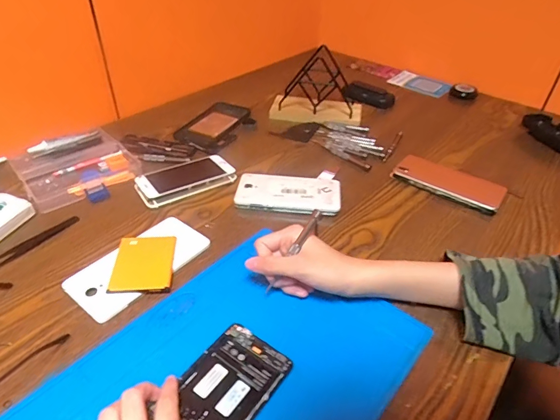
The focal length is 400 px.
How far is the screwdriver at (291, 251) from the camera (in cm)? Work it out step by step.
Opposite edges: (320, 211), (266, 293)
Actual size across the view ≈ 10.1 cm
Size in pixels = √((320 − 266)² + (293 − 211)²) = 98 px
Depth = focal length × actual size / size in pixels = 400 × 10.1 / 98 = 41.2 cm
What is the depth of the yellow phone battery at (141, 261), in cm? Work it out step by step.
Opposite edges: (112, 270), (173, 270)
Actual size across the view ≈ 6.8 cm
Size in pixels = 173 − 112 = 61 px
Depth = focal length × actual size / size in pixels = 400 × 6.8 / 61 = 44.6 cm
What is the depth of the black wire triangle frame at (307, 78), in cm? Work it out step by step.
Opposite edges: (279, 102), (353, 102)
Actual size across the view ≈ 13.8 cm
Size in pixels = 353 − 279 = 74 px
Depth = focal length × actual size / size in pixels = 400 × 13.8 / 74 = 74.6 cm
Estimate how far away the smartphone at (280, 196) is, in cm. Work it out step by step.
Opposite edges: (236, 190), (341, 198)
Actual size across the view ≈ 14.8 cm
Size in pixels = √((341 − 236)² + (198 − 190)²) = 105 px
Depth = focal length × actual size / size in pixels = 400 × 14.8 / 105 = 56.4 cm
